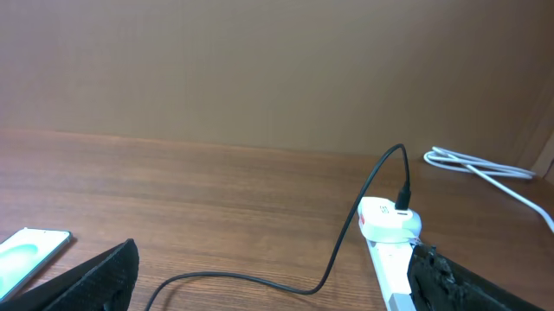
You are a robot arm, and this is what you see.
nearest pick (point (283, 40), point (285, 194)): point (285, 194)
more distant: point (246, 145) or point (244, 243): point (246, 145)
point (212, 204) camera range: 0.439m
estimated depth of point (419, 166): 0.615m
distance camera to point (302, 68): 0.575m
